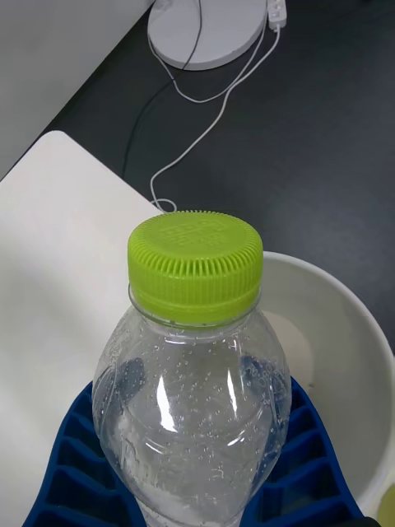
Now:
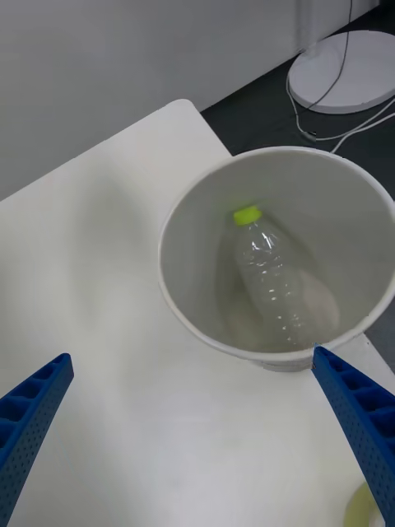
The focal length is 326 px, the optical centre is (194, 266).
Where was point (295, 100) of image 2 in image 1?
[166, 63]
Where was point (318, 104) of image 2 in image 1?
[191, 61]
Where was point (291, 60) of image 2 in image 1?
[146, 14]
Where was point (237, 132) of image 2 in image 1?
[117, 113]
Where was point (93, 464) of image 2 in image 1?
out of view
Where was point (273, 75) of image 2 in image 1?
[133, 37]
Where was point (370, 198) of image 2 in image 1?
[329, 295]
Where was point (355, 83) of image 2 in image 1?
[219, 31]
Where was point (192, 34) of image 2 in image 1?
[24, 11]
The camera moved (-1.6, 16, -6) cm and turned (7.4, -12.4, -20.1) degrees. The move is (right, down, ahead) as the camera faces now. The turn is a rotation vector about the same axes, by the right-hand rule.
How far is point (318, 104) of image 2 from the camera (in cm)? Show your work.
Same point in image 1: (191, 61)
Lens distortion: small
Without the rotation = (191, 61) rotated by (-7.4, 12.4, 20.1) degrees = (322, 131)
Disparity in y = 131 - 104 = 27 px
Pixels from centre = 131 - 266 = -135 px
Depth = (focal length × move down - pixels from centre × move ahead) / disparity = (326 × 16 - (-135) × (-6)) / 27 = (5216 - 810) / 27 = 4406 / 27 = 163.2 cm
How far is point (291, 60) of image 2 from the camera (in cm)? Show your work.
Same point in image 1: (146, 14)
Lens distortion: too large to triangulate
Depth ≈ 189.7 cm
